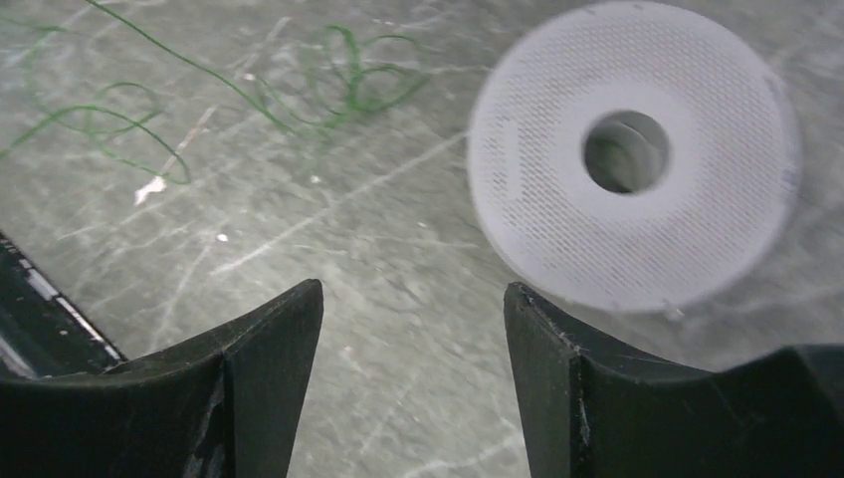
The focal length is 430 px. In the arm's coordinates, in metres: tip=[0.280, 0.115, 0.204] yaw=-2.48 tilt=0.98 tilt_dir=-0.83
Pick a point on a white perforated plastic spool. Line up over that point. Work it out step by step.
White perforated plastic spool: at (640, 251)
Spot straight below the gripper: (453, 286)
Offset right in the image ≈ 0.120 m
Offset up in the image ≈ 0.022 m
Image right, in the arm's axes = (cos(yaw), sin(yaw)) = (cos(-2.48), sin(-2.48)) = (-0.789, -0.614)
Image up, in the arm's axes = (-sin(yaw), cos(yaw)) = (0.614, -0.789)
Move = offset right × image right + offset up × image up = 0.120 × (-0.789, -0.614) + 0.022 × (0.614, -0.789) = (-0.081, -0.091) m
Goal = tip + move = (0.280, 0.115) + (-0.081, -0.091) = (0.199, 0.024) m
Distance to move = √((-0.081)² + (-0.091)²) = 0.122 m
Already lined up (within 0.02 m)? 0.122 ≥ 0.02, so no
